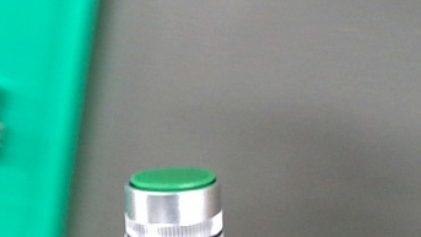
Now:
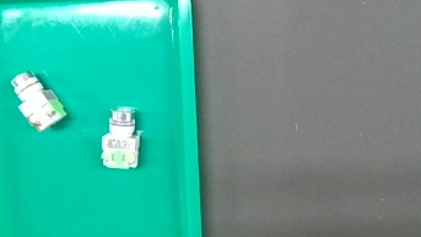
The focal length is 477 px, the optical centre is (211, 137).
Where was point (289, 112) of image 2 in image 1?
[204, 146]
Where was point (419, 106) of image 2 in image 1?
[379, 187]
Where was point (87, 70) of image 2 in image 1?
out of view
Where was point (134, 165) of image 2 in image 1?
out of view
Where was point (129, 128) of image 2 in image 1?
out of view
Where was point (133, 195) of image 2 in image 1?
out of view
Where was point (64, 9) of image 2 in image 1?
out of view
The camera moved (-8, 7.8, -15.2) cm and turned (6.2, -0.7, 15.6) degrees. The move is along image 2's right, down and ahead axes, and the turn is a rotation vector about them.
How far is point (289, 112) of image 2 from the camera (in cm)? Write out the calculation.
Same point in image 1: (204, 146)
Lens distortion: small
Without the rotation = (204, 146) rotated by (-6.2, 0.7, -15.6) degrees = (219, 198)
Disparity in y = 198 - 112 = 86 px
Pixels from centre = 198 - 137 = 61 px
Depth = (focal length * move down - pixels from centre * move ahead) / disparity = (477 * 7.8 - 61 * (-15.2)) / 86 = (3720.6 - (-927.2)) / 86 = 4647.8 / 86 = 54.0 cm
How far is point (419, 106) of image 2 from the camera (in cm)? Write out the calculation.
Same point in image 1: (379, 187)
Lens distortion: small
Without the rotation = (379, 187) rotated by (-6.2, 0.7, -15.6) degrees = (402, 191)
Disparity in y = 191 - 106 = 85 px
Pixels from centre = 191 - 137 = 54 px
Depth = (focal length * move down - pixels from centre * move ahead) / disparity = (477 * 7.8 - 54 * (-15.2)) / 85 = (3720.6 - (-820.8)) / 85 = 4541.4 / 85 = 53.4 cm
